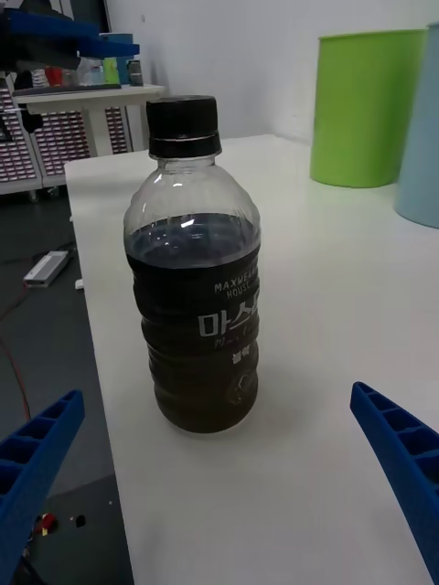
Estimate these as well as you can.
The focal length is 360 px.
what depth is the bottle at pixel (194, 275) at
6.2 in from the camera.

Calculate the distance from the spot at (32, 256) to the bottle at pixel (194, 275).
The distance is about 97.2 in.

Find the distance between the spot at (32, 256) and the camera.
It's 91.1 in away.

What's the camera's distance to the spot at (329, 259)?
Close to 16.0 in.

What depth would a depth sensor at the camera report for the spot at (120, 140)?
Depth: 129.1 in.

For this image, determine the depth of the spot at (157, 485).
Estimated at 7.7 in.

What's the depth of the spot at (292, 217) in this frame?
It's 20.5 in away.

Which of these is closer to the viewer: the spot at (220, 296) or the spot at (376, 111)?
Going with the spot at (220, 296).

